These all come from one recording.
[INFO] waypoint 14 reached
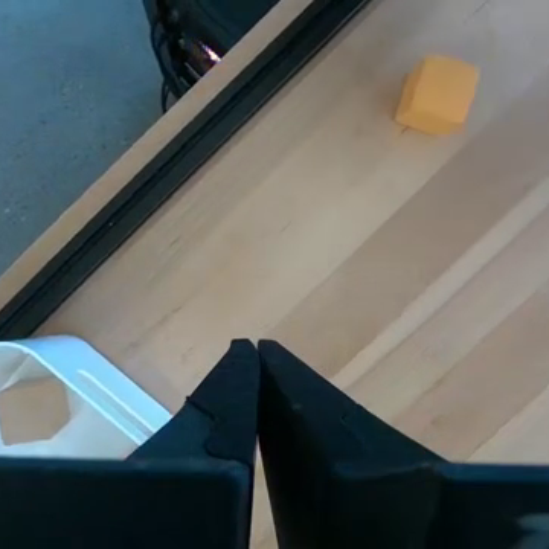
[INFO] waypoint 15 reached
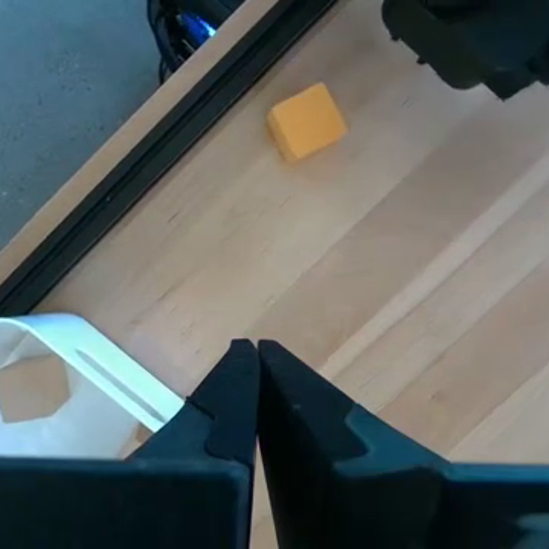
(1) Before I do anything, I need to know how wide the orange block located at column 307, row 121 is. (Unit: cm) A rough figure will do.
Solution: 4cm.
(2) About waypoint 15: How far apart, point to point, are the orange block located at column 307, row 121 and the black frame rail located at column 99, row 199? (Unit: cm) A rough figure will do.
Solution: 12cm.
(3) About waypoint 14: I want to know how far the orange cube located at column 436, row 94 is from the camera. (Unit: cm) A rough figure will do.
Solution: 26cm.
